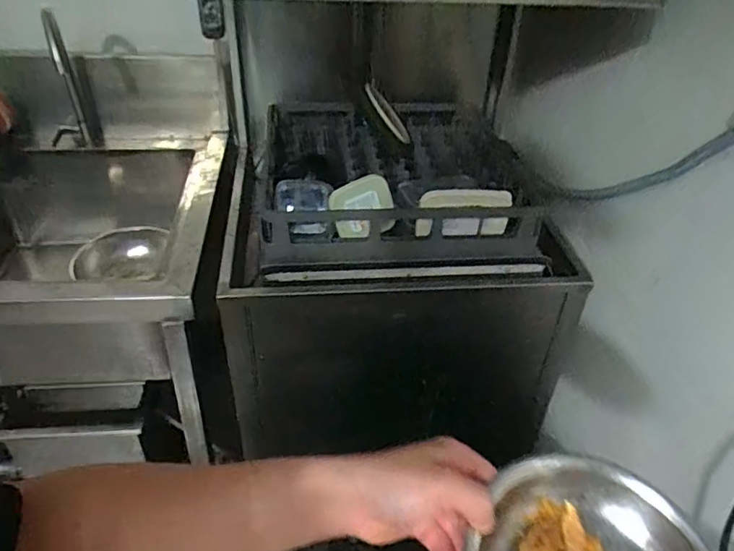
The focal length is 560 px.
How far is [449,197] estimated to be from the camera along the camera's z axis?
0.920 metres

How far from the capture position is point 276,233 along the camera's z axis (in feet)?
3.021

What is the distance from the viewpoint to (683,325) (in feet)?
3.128

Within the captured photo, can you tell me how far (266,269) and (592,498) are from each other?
0.653m

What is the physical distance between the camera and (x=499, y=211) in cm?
95.1

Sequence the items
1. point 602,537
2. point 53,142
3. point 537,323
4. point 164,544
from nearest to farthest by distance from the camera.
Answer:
point 164,544 < point 602,537 < point 537,323 < point 53,142

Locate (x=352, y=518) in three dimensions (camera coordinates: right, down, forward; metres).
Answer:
(-0.009, 0.157, 0.361)

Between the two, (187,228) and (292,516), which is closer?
(292,516)

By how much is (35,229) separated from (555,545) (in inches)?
58.79

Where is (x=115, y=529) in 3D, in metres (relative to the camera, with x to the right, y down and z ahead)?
(-0.161, 0.163, 0.358)

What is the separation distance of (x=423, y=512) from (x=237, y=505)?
121mm

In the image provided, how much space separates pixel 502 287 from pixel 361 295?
0.812 ft

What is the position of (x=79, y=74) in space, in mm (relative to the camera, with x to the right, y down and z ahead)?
(-568, -396, 1103)

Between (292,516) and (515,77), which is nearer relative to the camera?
(292,516)

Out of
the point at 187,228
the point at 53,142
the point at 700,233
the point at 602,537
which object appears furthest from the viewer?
the point at 53,142

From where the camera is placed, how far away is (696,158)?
0.824 meters

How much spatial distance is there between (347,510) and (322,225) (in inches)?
24.05

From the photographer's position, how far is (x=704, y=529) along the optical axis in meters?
0.793

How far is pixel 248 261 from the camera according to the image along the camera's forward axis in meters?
0.967

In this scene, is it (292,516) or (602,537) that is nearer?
(292,516)

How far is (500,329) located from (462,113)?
0.605 m

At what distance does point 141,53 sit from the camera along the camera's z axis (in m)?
1.166

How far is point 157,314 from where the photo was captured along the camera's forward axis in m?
0.889
